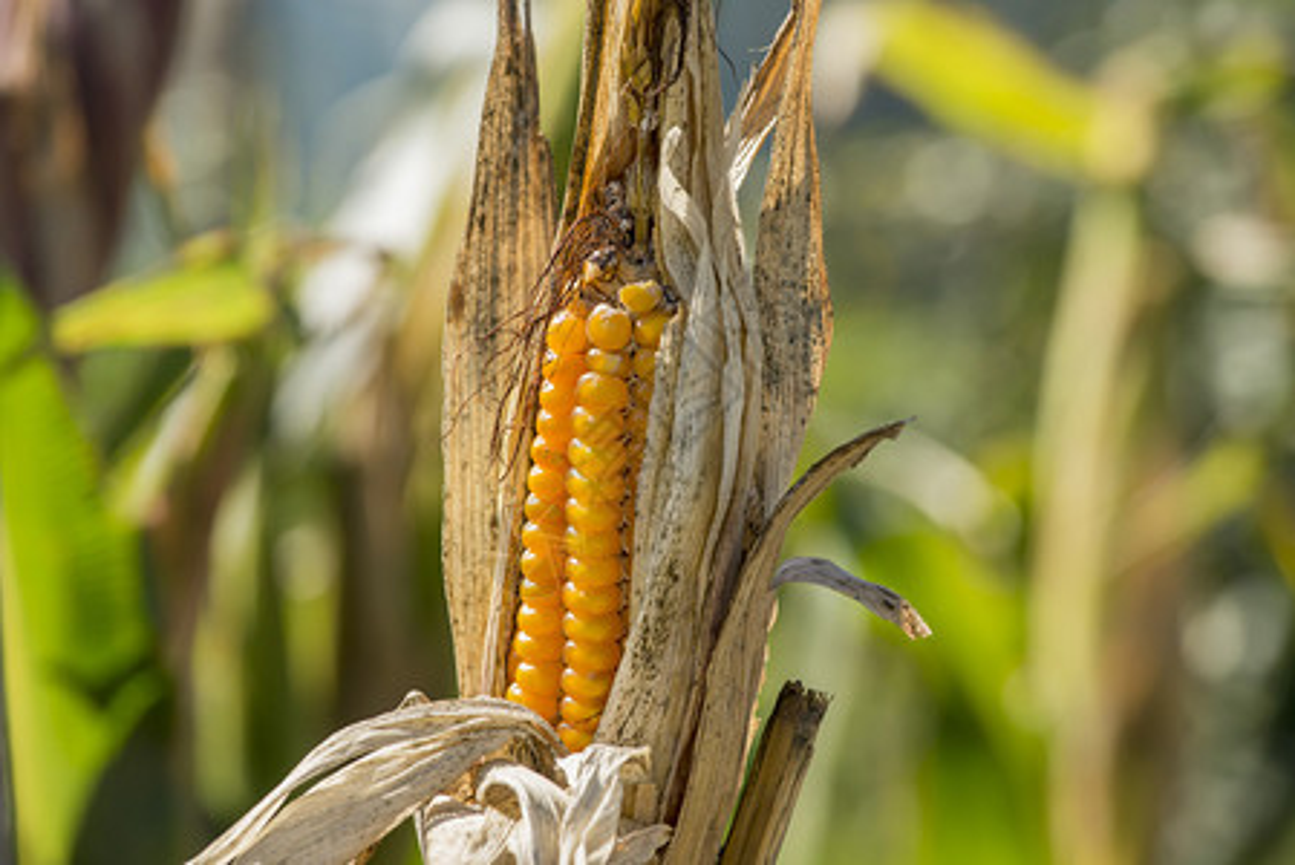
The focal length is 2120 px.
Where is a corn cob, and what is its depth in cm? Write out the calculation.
Position in the image: (584, 500)
Edge pixels: (566, 742), (612, 275)
Size in pixels = √((612 - 566)² + (742 - 275)²) = 469 px
Actual size ≈ 10.5 cm
Depth = focal length × actual size / size in pixels = 2120 × 10.5 / 469 = 47.5 cm
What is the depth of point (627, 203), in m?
0.483
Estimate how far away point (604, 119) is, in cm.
47.7
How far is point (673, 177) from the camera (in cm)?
47.2
